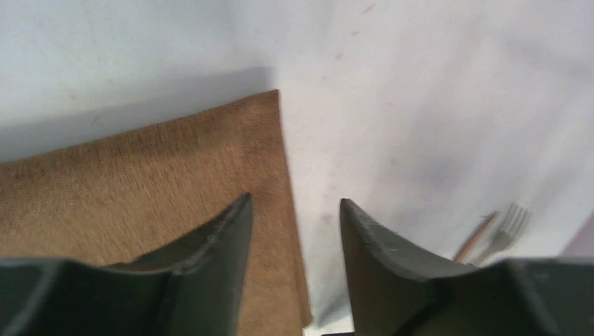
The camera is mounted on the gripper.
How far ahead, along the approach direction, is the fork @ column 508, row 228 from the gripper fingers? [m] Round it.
0.11

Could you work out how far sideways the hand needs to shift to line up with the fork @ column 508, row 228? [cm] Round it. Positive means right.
28

